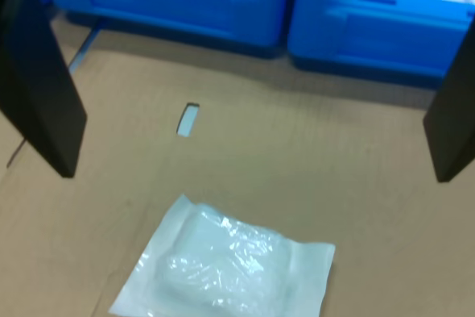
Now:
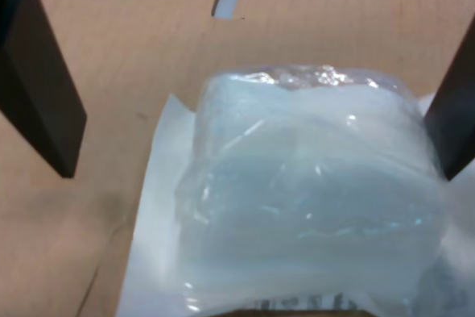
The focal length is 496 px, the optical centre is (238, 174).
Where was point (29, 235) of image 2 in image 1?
[61, 274]
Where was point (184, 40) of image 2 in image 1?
[158, 149]
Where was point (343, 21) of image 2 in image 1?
[256, 148]
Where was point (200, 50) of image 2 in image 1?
[167, 158]
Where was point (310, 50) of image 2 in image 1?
[233, 167]
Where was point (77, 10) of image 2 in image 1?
[89, 116]
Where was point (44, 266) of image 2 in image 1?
[71, 294]
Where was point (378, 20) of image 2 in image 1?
[277, 150]
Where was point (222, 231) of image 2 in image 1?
[168, 291]
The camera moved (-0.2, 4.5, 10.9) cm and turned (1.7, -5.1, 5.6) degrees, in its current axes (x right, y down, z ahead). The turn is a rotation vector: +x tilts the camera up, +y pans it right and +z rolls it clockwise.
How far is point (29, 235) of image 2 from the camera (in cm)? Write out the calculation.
Same point in image 1: (61, 274)
Lens distortion: small
With the camera's turn undone = (61, 274) rotated by (-1.7, 5.1, -5.6) degrees = (119, 301)
Disparity in x = 119 - 29 = 90 px
Pixels from centre = 119 - 238 = -119 px
Depth = (focal length · move right - pixels from centre · move ahead) / disparity = (496 · (-0.2) - (-119) · 10.9) / 90 = (-99.2 - (-1297.1)) / 90 = 1197.9 / 90 = 13.3 cm
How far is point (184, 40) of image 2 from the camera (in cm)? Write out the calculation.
Same point in image 1: (158, 149)
Lens distortion: small
With the camera's turn undone = (158, 149) rotated by (-1.7, 5.1, -5.6) degrees = (201, 170)
Disparity in y = 170 - 40 = 130 px
Pixels from centre = 170 - 174 = -4 px
Depth = (focal length · move down - pixels from centre · move ahead) / disparity = (496 · 4.5 - (-4) · 10.9) / 130 = (2232 - (-43.6)) / 130 = 2275.6 / 130 = 17.5 cm
